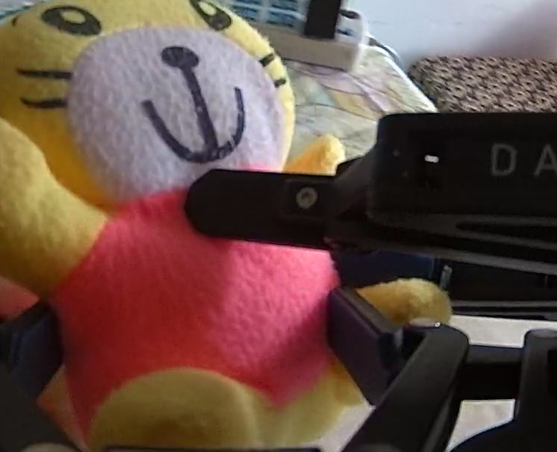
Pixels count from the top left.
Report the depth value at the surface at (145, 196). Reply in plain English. The surface at (145, 196) lies at roughly 13.0 cm from the camera.
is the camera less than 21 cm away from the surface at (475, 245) Yes.
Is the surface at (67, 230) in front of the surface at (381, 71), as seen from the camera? Yes.
